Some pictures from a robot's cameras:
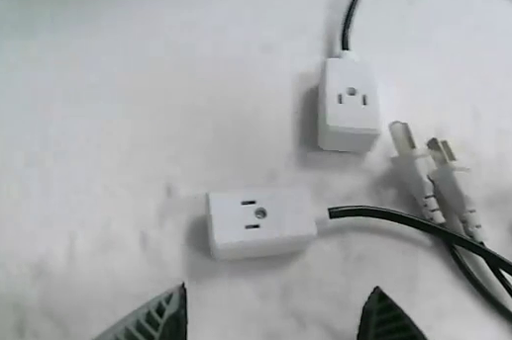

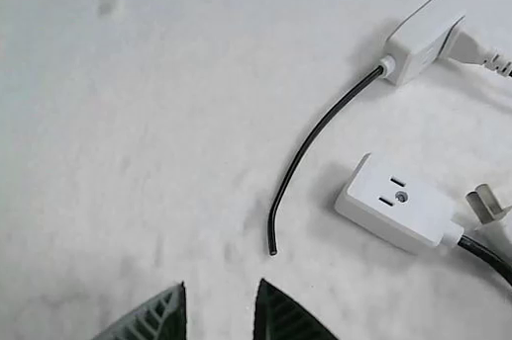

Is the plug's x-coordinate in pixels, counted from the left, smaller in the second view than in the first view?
no
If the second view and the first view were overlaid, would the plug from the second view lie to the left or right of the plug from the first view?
right
